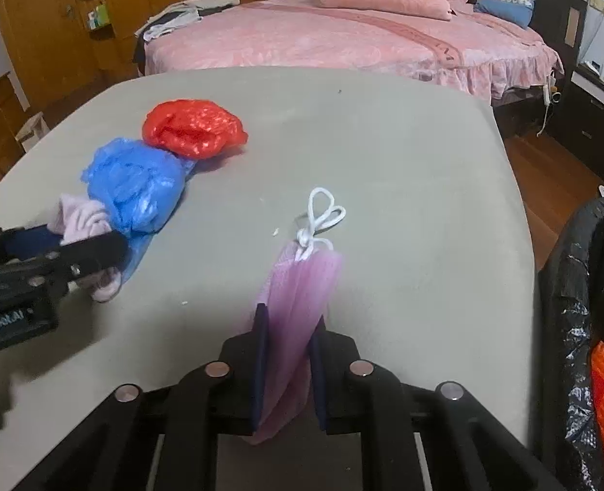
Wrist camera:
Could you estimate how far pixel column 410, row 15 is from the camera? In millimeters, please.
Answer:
912
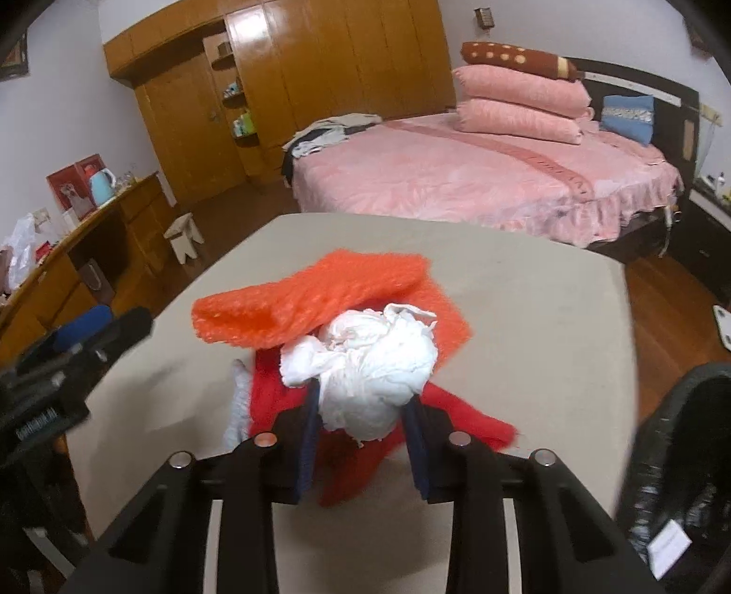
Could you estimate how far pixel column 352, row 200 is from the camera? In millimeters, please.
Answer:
637
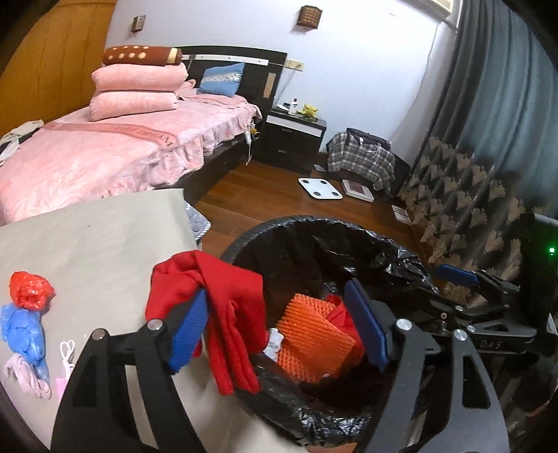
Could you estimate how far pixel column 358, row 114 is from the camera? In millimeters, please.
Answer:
1692
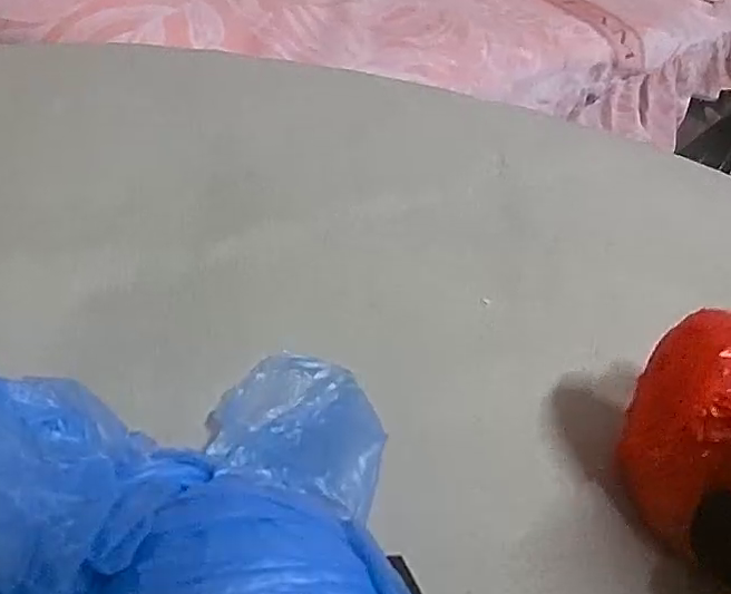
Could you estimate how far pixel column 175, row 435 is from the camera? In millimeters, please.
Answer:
138
